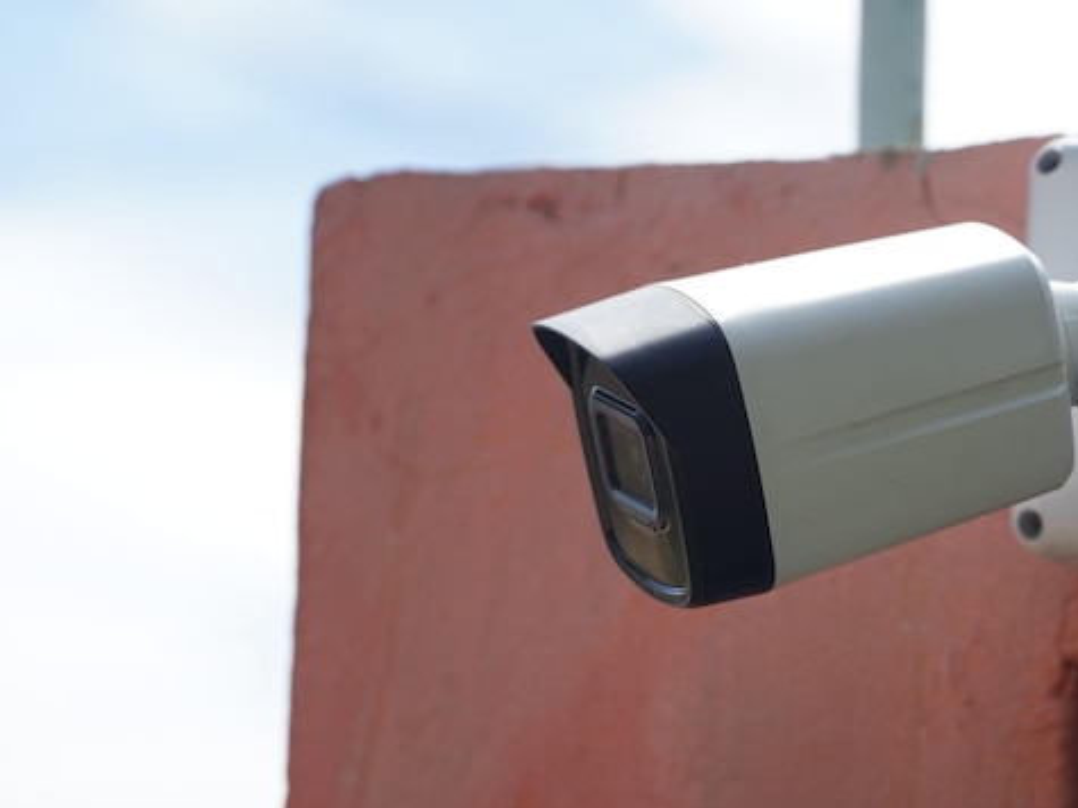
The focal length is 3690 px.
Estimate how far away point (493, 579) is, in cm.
132.0
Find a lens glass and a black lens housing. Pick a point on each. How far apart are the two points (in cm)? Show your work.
Lens glass: at (625, 457), depth ≈ 98.5 cm
Black lens housing: at (666, 445), depth ≈ 94.9 cm
Difference across the image ≈ 1.2 cm
Depth difference = 98.5 − 94.9 = 3.6 cm
Straight-line distance = √(difference across the image² + depth difference²) = √(1.2² + 3.6²) = 3.8 cm
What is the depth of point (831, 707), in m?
1.244
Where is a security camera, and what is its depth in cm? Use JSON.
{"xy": [854, 396], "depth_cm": 96.0}
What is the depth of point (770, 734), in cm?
125.2
